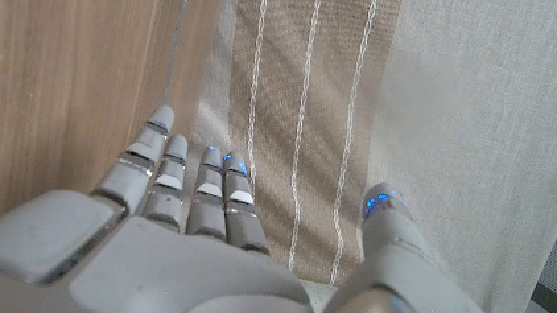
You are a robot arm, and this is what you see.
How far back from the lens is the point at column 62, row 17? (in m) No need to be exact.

0.15 metres.

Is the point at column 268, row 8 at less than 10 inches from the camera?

no

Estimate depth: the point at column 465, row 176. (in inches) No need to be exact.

Roughly 28 inches from the viewpoint.

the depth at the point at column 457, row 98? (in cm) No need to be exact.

That's 67 centimetres.

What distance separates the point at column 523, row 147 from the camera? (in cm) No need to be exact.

I'd estimate 70 centimetres.

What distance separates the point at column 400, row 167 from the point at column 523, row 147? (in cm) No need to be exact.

Roughly 24 centimetres in a straight line.

